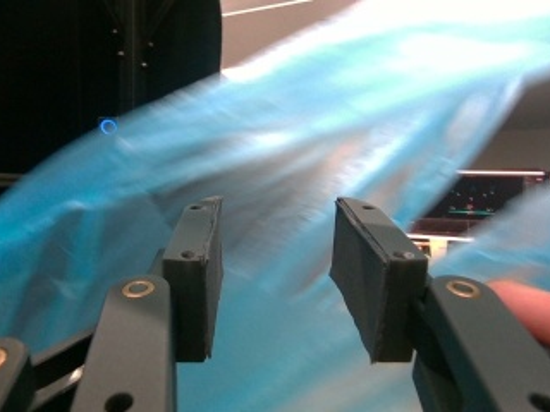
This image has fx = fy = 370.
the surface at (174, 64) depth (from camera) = 143 cm.
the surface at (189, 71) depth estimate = 142 cm.
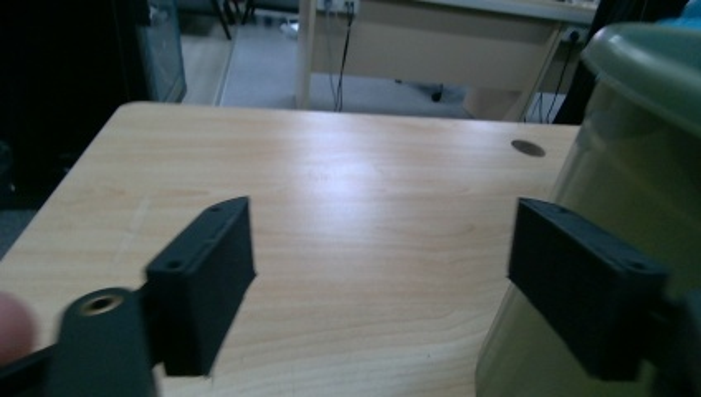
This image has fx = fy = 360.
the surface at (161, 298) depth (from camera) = 7 cm.
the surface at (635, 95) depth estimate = 10 cm.
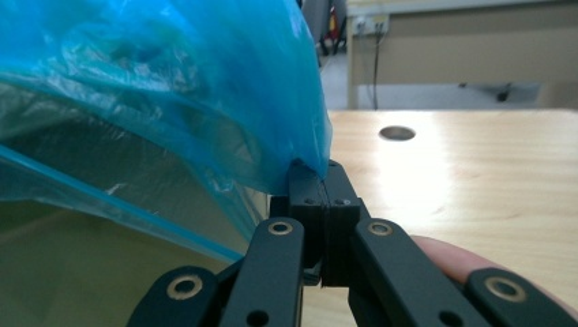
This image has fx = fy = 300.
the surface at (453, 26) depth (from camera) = 134 cm.
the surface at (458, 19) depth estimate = 133 cm.
